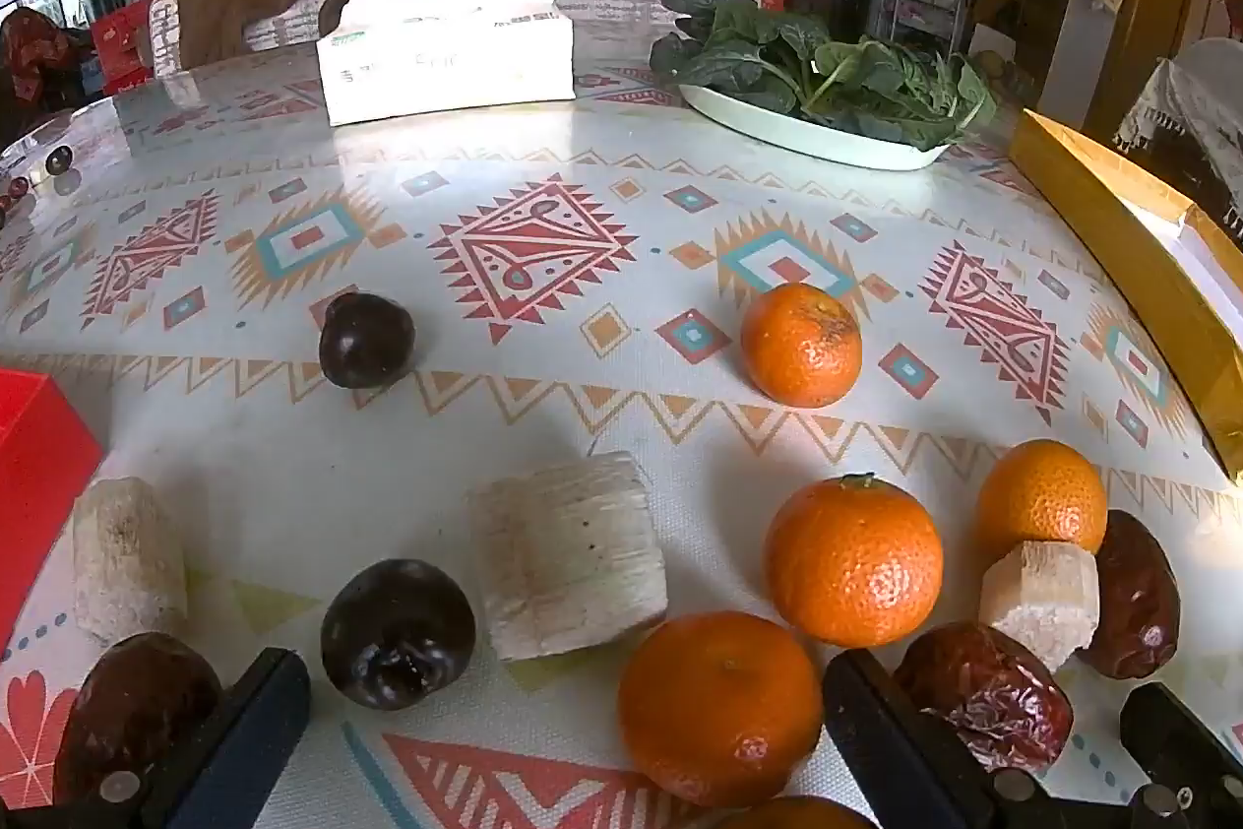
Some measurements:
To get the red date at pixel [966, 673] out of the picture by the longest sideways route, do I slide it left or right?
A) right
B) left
B)
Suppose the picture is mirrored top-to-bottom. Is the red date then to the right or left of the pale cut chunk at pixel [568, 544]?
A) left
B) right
B)
